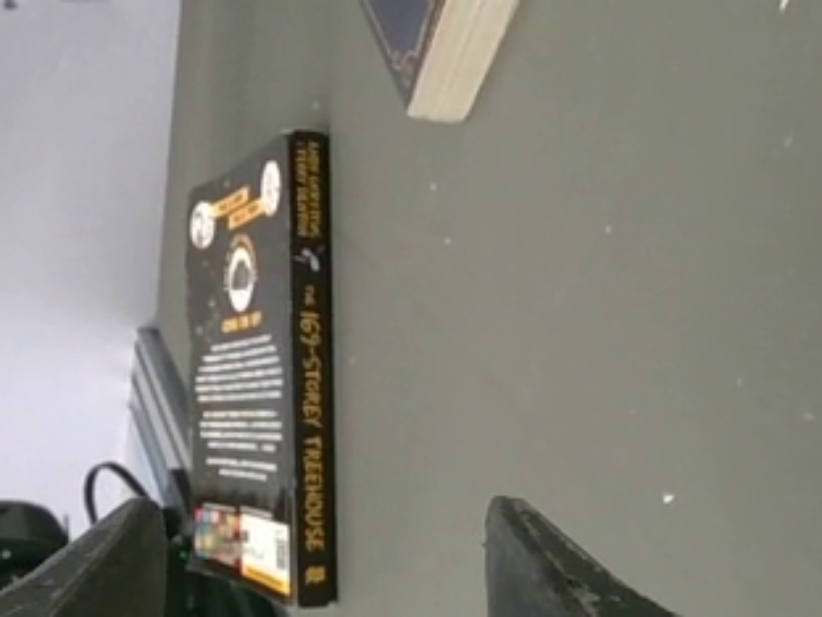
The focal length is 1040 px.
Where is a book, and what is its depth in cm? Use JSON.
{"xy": [259, 225], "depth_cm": 45.8}
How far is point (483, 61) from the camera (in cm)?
30.1
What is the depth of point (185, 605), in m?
0.612
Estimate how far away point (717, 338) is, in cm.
21.3
